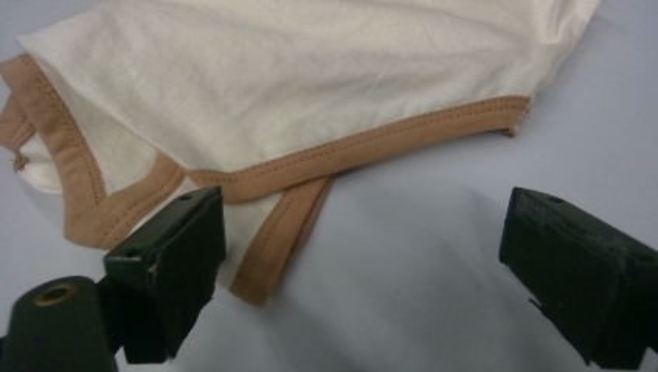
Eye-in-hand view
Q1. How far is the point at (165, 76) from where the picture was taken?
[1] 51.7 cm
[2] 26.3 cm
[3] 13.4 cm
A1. [3] 13.4 cm

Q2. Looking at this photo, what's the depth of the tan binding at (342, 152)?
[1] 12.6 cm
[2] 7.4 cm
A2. [1] 12.6 cm

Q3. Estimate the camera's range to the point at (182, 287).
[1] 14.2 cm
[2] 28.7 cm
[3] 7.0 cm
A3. [3] 7.0 cm

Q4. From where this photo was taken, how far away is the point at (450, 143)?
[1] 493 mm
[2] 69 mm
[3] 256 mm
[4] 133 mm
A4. [4] 133 mm

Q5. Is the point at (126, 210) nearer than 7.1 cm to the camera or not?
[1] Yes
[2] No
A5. [2] No

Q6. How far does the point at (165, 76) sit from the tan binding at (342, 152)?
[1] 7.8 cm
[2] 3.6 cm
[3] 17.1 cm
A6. [1] 7.8 cm

